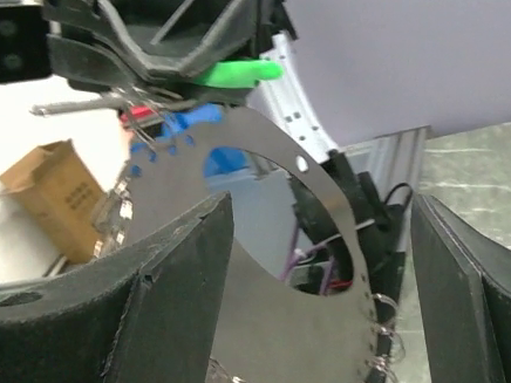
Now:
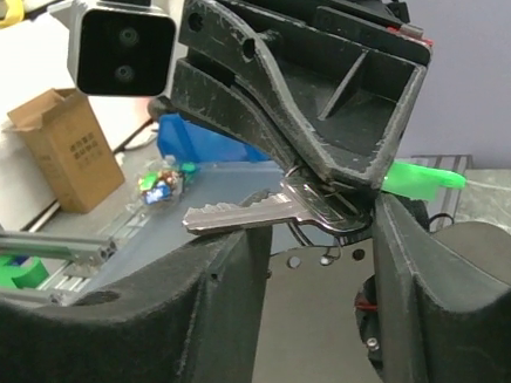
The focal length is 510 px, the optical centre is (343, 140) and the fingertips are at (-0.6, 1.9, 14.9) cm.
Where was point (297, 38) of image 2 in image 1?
out of view
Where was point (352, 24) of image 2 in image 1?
out of view
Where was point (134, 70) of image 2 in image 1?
[20, 57]
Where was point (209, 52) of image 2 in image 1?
[71, 21]
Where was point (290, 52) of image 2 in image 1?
[138, 6]
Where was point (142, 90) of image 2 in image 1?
[35, 73]
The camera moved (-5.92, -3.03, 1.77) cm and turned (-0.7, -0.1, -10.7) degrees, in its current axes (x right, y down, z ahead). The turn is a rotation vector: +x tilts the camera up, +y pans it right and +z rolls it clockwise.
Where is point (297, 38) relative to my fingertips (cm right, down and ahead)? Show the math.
In image 1: out of view, so can't triangulate
Depth by eye ~ 20.2 cm
Right of the camera = (x - centre x) * depth / focal length = (297 - 343) * 20.2 / 510 = -1.8 cm
Down from the camera = (y - centre y) * depth / focal length = (38 - 140) * 20.2 / 510 = -4.0 cm
Offset = (right, down, depth) - fingertips = (-1.8, -4.0, 20.2) - (-0.6, 1.9, 14.9) = (-1.2, -5.9, 5.3) cm
Is that point where the fingertips would close? no
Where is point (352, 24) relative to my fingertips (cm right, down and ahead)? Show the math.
In image 1: out of view, so can't triangulate
Depth by eye ~ 20.2 cm
Right of the camera = (x - centre x) * depth / focal length = (352 - 343) * 20.2 / 510 = 0.4 cm
Down from the camera = (y - centre y) * depth / focal length = (24 - 140) * 20.2 / 510 = -4.6 cm
Offset = (right, down, depth) - fingertips = (0.4, -4.6, 20.2) - (-0.6, 1.9, 14.9) = (1.0, -6.5, 5.3) cm
Is that point where the fingertips would close? no
